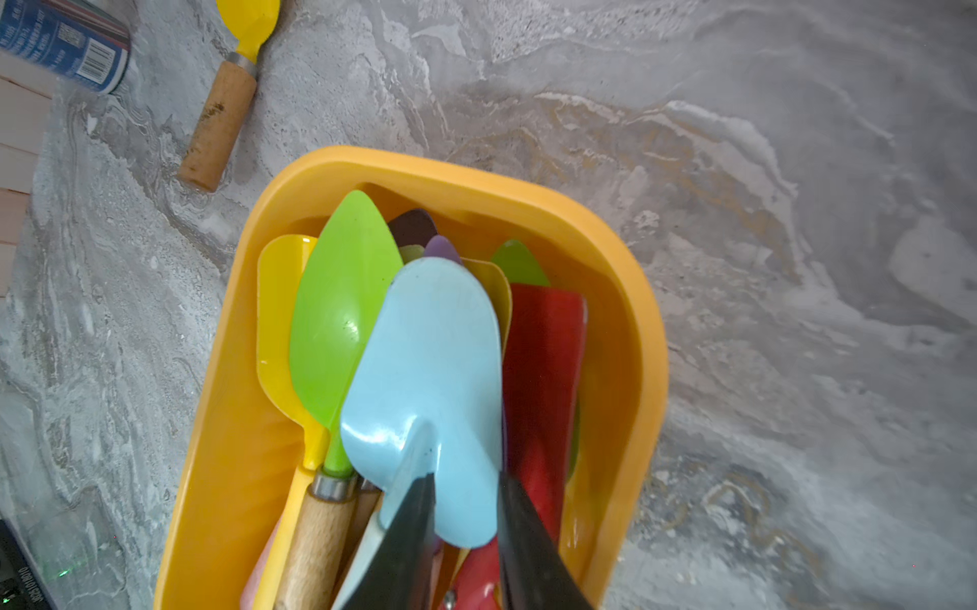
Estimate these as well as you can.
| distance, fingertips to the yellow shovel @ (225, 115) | 265 mm |
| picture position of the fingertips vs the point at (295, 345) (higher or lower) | lower |
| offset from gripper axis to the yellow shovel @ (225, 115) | 163 mm left, 90 mm up |
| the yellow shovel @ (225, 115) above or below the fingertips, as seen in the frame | above |
